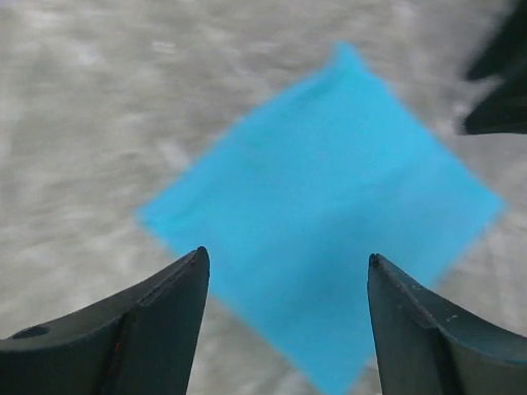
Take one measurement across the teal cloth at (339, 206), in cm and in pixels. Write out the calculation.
Real span: about 24.6 cm
Edges: (234, 311), (421, 126)
Span in pixels = sqrt((421 - 234)^2 + (311 - 126)^2) = 263 px
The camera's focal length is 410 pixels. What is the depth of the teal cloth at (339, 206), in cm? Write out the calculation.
Distance = focal length * real span / span in pixels = 410 * 24.6 / 263 = 38.3 cm
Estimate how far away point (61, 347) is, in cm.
6.2
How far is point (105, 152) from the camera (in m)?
0.330
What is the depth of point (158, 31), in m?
0.357
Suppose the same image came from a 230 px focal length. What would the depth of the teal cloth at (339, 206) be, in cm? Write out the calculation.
Distance = focal length * real span / span in pixels = 230 * 24.6 / 263 = 21.5 cm
